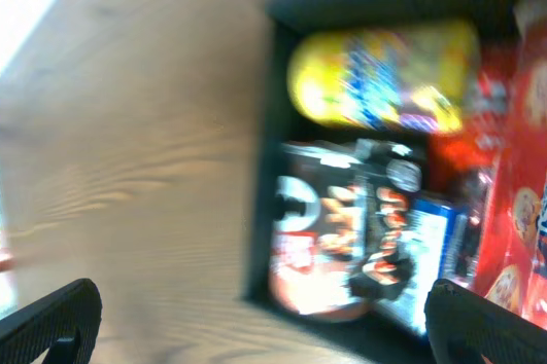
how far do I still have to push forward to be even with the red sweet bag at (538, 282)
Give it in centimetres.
Around 1.6cm
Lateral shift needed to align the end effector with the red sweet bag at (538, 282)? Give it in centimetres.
Right by 9.3cm
